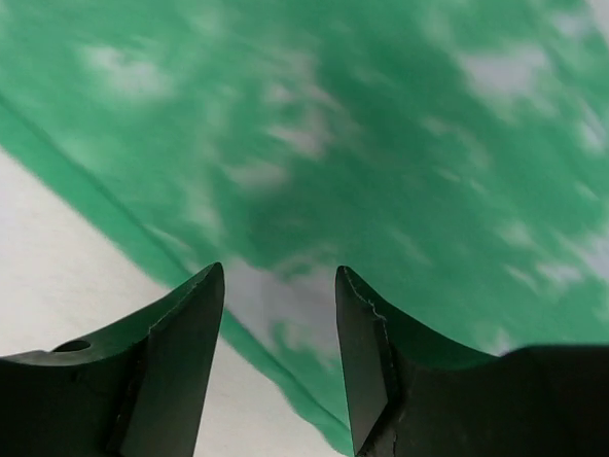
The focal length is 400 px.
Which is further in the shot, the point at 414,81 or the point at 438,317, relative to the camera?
the point at 438,317

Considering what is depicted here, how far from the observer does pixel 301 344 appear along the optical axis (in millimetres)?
192

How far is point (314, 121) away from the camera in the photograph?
153mm

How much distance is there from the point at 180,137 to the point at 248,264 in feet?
0.201

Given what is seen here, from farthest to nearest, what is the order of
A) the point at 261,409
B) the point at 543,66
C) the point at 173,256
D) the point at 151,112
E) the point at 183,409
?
the point at 261,409 → the point at 173,256 → the point at 151,112 → the point at 543,66 → the point at 183,409

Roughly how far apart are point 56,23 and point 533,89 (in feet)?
0.581

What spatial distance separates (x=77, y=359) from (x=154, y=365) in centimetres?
1.7

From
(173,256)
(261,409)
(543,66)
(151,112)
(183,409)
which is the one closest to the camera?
(183,409)

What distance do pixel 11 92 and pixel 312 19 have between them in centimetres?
12.7

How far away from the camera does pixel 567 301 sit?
0.540 ft

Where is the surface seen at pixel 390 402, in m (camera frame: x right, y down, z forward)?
(0.015, 0.030, 0.068)

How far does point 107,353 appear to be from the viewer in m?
0.068

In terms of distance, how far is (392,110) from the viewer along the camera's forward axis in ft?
0.480

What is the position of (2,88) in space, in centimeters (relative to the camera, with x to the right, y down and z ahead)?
(-12.5, -5.8, 16.3)

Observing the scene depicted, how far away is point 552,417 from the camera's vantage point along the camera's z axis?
0.032m

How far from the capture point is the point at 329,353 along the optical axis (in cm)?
19.2

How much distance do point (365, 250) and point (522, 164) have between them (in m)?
0.066

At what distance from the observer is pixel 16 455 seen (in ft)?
0.144

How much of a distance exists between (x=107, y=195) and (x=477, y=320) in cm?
17.1

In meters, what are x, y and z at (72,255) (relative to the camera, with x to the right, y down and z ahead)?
(-0.116, 0.014, 0.197)

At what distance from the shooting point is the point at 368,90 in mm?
145

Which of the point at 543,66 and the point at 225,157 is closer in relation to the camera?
the point at 543,66

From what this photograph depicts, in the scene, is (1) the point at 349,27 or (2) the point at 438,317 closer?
(1) the point at 349,27
